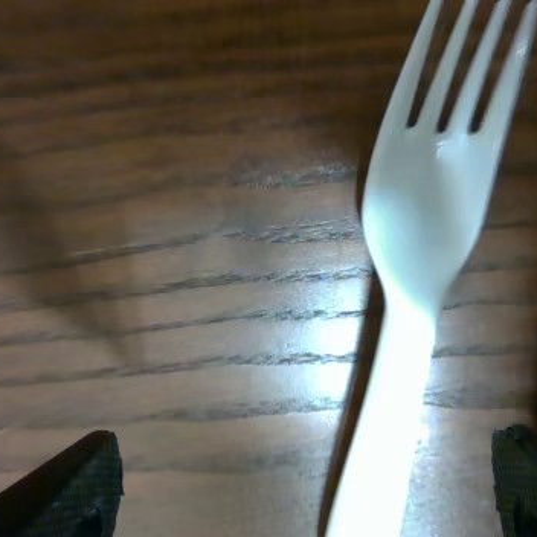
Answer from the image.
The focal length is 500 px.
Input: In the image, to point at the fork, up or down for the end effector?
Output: up
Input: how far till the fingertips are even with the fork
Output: 31 mm
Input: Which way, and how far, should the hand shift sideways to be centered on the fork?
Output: right 23 mm
